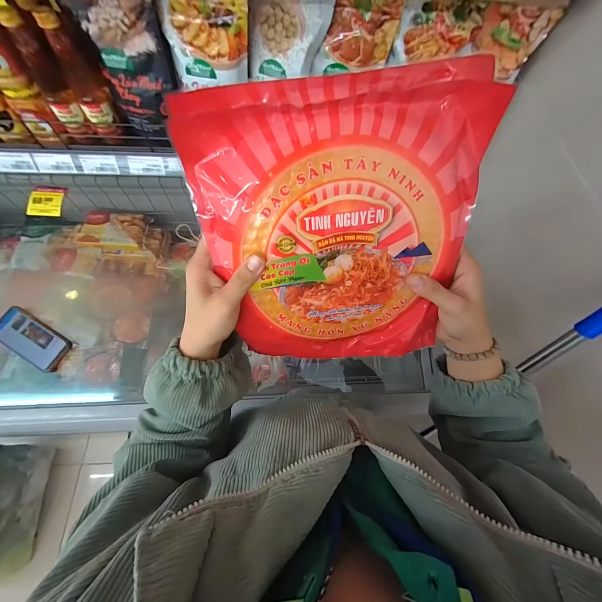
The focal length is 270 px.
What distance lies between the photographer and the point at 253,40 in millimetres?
501

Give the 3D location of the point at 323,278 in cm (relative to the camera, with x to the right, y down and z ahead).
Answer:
(2.2, -2.2, 26.7)

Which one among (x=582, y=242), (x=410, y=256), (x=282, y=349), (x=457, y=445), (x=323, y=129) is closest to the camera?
(x=323, y=129)

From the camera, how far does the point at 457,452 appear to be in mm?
357

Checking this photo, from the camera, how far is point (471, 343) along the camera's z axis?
298 mm

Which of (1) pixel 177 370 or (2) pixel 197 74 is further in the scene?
(2) pixel 197 74

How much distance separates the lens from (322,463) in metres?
0.22

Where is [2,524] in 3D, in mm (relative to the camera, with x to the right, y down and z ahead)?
(-1127, 844, 1020)

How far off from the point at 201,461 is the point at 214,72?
2.082 feet

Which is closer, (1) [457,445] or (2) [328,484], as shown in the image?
(2) [328,484]

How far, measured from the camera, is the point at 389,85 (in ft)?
0.69

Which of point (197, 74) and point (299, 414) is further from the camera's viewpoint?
point (197, 74)

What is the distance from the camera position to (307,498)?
0.20 metres

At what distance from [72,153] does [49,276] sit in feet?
2.04

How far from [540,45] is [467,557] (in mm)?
845

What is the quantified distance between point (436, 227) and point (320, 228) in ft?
0.36

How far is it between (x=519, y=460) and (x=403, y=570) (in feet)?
0.79

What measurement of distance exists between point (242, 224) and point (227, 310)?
0.08 meters

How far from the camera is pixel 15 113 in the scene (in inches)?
21.61

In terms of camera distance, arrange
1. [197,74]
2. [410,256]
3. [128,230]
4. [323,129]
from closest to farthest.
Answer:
1. [323,129]
2. [410,256]
3. [197,74]
4. [128,230]

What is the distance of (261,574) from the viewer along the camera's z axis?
0.15m

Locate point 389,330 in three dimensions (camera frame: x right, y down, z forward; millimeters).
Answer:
(103, 34, 315)

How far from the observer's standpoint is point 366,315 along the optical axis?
29.9cm
